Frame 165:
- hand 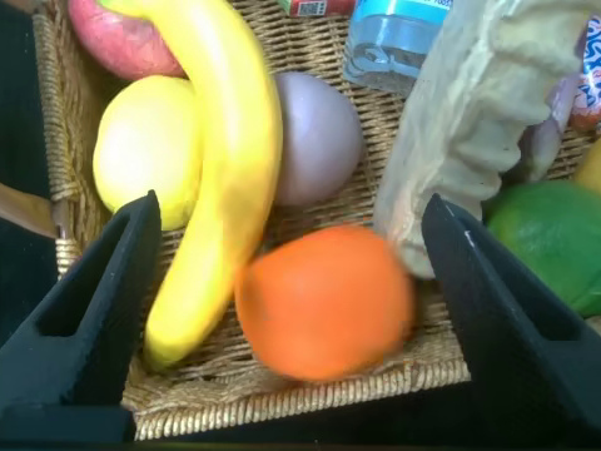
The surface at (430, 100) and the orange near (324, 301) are 92 millimeters apart.
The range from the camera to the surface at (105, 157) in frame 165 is 179 millimeters.
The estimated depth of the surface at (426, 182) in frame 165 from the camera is 174 millimeters.
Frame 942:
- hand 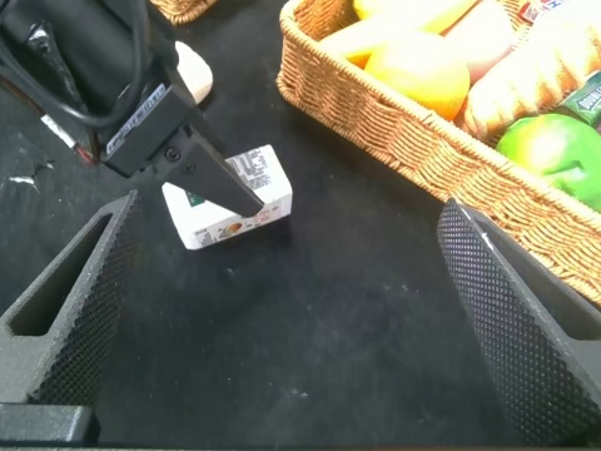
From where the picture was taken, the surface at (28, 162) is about 302 millimeters away.
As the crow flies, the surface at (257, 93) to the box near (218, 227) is 143 millimeters.
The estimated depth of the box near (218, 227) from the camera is 270 millimeters.
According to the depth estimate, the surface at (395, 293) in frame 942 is 293 millimeters from the camera.
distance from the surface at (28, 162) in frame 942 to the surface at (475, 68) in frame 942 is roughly 355 millimeters
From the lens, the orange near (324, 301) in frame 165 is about 166 millimeters away.
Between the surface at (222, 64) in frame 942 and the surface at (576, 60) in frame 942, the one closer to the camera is the surface at (576, 60) in frame 942.
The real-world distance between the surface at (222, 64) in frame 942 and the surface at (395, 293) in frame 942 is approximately 246 millimeters.
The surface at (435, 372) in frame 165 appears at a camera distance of 168 millimeters.
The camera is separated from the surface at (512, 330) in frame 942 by 94 millimeters.
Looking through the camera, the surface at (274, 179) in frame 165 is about 183 millimeters away.
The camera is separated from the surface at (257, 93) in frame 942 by 352 millimeters.
